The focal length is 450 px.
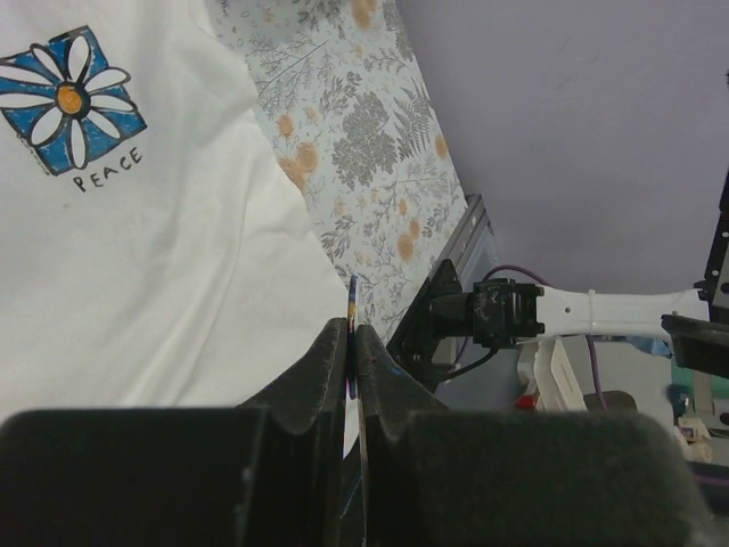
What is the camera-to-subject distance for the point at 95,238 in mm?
289

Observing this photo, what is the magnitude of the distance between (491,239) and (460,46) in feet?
1.15

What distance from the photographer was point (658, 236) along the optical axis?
28.48 inches

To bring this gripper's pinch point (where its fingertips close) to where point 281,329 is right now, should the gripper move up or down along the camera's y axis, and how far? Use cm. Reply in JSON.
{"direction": "down", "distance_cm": 3.0}

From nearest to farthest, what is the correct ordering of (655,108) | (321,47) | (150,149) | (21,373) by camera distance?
(21,373) → (150,149) → (321,47) → (655,108)

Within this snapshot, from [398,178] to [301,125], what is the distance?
0.19 m

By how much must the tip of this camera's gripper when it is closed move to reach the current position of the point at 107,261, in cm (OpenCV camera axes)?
(-16.3, -2.9, 14.4)

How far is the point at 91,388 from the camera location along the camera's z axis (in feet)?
0.92

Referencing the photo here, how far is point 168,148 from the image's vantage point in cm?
32.5

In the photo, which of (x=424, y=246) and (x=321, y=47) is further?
(x=424, y=246)

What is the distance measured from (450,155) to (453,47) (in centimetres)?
17.7

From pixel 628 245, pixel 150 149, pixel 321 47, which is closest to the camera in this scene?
pixel 150 149

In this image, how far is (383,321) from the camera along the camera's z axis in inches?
21.69

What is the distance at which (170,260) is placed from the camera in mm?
329

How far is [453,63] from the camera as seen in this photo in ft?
2.28

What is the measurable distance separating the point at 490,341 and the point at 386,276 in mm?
152

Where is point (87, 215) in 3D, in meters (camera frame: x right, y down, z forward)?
(-0.173, -0.040, 0.286)

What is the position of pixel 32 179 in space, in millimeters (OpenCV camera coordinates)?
(-193, -59, 264)

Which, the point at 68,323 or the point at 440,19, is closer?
the point at 68,323

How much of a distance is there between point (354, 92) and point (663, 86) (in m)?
0.42

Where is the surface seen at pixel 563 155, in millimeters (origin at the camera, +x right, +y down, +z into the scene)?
(333, -196, 712)

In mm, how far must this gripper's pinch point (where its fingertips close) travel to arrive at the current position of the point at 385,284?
415

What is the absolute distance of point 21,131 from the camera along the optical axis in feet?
0.85

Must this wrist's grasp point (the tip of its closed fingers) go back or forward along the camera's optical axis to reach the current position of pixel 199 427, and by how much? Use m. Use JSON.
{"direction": "back", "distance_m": 0.116}

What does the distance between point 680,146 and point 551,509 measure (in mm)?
778

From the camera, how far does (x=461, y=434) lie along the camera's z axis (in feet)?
0.12
